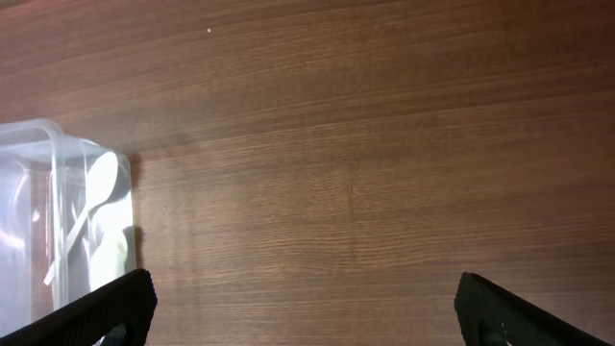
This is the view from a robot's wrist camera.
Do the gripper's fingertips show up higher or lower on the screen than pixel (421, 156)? The gripper's fingertips are lower in the shot.
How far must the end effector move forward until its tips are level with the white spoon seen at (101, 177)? Measured along the approach axis, the fingertips are short of the white spoon seen at (101, 177) by 229 mm.
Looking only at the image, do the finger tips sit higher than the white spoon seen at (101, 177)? No.
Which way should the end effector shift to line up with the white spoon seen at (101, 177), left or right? To reach the white spoon seen at (101, 177), the hand has to go left.
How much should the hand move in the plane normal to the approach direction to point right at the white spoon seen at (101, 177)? The sideways and vertical offset from the gripper's axis to the white spoon seen at (101, 177) is 222 mm left and 73 mm down.
